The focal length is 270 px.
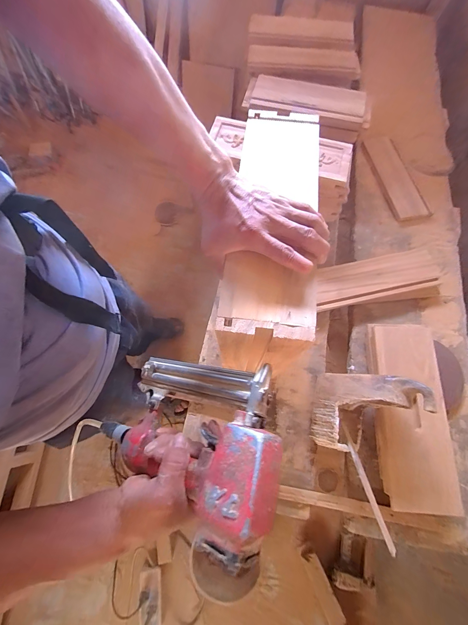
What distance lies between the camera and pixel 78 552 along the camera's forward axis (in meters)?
0.264

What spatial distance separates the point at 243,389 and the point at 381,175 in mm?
904

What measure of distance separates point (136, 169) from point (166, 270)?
2.884 feet

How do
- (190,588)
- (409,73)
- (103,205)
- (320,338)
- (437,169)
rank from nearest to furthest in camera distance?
(320,338), (437,169), (190,588), (409,73), (103,205)

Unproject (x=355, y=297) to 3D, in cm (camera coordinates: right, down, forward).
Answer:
(31.5, -3.8, 68.9)

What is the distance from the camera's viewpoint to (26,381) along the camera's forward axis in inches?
12.06

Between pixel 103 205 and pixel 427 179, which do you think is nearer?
pixel 427 179

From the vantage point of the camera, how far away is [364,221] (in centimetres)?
82.4

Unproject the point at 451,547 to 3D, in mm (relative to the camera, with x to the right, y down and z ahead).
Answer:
(433, 467, 528)

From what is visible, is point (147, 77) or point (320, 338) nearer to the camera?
point (147, 77)

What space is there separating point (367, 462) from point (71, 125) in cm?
253.1

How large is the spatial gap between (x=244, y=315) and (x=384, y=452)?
0.494 metres

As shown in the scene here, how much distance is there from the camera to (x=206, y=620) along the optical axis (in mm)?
971

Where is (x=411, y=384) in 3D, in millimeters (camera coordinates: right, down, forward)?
(323, 131, 482)

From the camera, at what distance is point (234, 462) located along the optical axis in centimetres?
24.5

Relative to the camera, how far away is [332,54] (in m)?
0.866

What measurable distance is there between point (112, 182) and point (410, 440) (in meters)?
2.090

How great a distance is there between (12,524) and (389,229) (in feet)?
3.245

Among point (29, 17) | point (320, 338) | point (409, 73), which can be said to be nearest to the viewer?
point (29, 17)

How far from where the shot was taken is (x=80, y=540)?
271 mm

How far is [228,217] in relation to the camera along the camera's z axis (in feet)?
0.988

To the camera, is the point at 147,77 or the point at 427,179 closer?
the point at 147,77

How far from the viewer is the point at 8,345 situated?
0.239 m
